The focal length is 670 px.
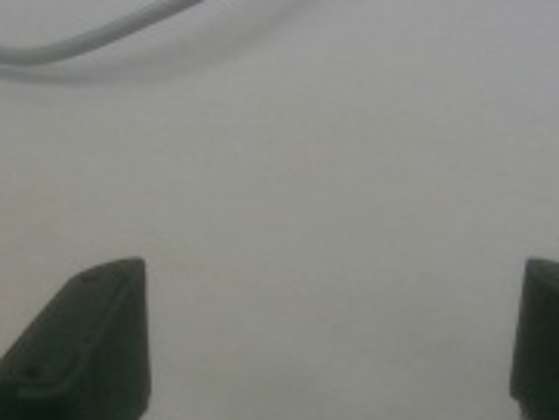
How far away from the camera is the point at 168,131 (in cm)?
25.3

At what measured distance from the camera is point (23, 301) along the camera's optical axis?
197mm

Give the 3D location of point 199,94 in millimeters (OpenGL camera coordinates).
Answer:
(-32, 45, -269)

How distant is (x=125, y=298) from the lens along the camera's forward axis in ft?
0.28

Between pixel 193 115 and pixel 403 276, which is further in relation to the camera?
pixel 193 115

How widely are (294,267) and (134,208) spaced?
60 mm

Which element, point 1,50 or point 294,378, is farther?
point 1,50

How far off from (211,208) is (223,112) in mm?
53

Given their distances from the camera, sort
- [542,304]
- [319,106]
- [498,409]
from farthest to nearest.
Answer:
[319,106]
[498,409]
[542,304]

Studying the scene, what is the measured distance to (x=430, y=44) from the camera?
0.29 metres

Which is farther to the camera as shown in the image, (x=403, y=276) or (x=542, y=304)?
(x=403, y=276)

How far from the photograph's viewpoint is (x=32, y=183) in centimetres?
23.5

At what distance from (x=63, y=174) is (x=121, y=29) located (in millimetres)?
74

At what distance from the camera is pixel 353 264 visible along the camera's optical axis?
200 millimetres

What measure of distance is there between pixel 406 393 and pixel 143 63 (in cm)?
18.5

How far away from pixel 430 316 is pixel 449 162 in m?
0.07

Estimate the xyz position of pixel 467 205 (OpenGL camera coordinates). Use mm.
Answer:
(60, 1, -215)

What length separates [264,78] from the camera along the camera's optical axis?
274 mm

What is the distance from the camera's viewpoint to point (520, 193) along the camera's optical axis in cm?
21.8

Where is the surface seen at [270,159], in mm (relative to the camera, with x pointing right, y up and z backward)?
(-3, 18, -238)

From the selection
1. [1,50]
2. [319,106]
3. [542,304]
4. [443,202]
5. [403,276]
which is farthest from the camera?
[1,50]

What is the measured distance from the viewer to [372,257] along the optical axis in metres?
0.20

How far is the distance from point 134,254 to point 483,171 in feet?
0.39
